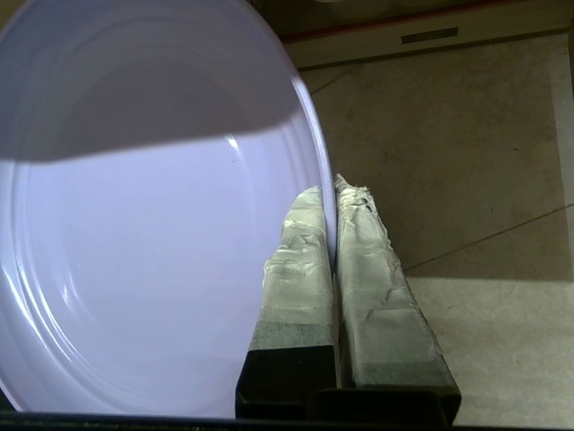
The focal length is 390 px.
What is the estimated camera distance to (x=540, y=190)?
55.9cm

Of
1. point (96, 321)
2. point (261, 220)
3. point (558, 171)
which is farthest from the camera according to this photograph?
point (558, 171)

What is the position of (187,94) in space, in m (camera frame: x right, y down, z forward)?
(-0.045, -0.054, 0.173)

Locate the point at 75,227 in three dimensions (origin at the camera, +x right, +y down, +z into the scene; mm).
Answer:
(-111, 7, 204)

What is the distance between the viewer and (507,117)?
0.57 m

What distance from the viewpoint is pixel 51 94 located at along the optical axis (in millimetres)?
194

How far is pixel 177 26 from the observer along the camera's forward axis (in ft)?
0.54

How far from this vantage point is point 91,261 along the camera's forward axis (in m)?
0.20

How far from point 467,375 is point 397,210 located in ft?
0.96

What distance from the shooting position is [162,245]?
18.9 centimetres

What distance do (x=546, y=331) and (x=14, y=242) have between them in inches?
26.38

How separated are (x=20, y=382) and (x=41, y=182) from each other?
0.326 ft

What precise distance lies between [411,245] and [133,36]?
55.3 centimetres

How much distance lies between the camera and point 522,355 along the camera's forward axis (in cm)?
58.2

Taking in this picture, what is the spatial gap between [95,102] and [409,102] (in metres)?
0.54

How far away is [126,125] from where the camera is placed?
0.19m

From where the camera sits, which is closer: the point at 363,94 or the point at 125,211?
the point at 125,211

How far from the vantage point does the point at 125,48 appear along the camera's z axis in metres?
0.18

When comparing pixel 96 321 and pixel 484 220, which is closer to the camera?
pixel 96 321

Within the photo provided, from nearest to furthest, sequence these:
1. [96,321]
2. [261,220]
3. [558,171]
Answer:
[261,220], [96,321], [558,171]

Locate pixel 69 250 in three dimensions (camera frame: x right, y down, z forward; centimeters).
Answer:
(-11.5, 1.9, 20.5)

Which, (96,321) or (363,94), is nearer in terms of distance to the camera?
(96,321)

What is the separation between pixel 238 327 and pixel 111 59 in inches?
5.44
